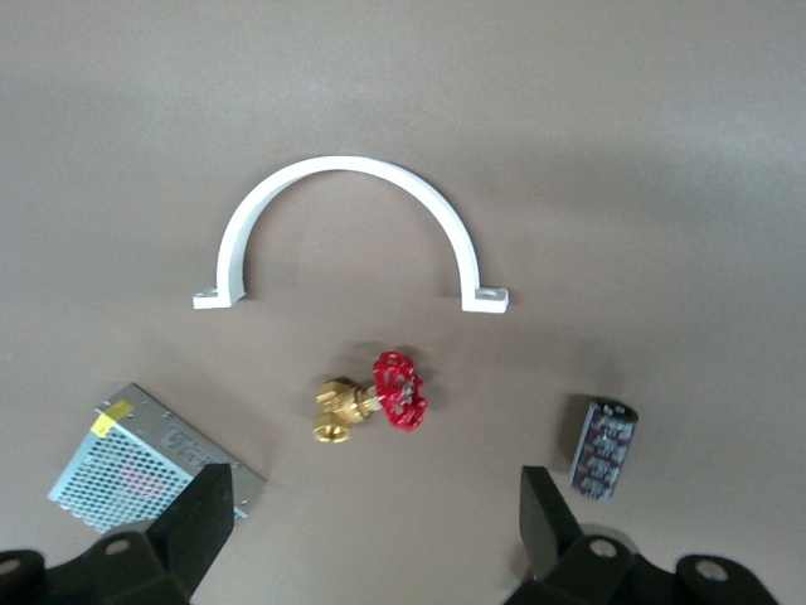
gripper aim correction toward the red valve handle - 5 millimetres to the right, 3 millimetres up.
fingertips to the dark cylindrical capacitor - 194 millimetres.
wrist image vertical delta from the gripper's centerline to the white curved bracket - 56 millimetres up.
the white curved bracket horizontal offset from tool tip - 54 millimetres to the right.
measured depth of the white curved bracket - 290 millimetres.
